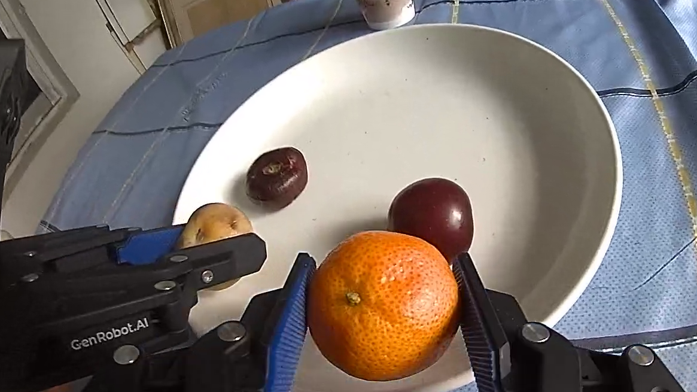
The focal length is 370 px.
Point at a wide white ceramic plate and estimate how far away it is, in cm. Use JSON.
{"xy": [487, 111], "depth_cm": 22.8}
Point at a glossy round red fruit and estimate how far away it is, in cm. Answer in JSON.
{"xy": [434, 210], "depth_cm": 14.9}
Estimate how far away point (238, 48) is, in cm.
46.7
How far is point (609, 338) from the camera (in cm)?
12.6
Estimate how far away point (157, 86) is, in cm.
47.7
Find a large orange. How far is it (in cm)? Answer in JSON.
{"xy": [384, 297], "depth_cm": 9.1}
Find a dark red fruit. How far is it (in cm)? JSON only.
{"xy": [278, 175], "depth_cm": 21.3}
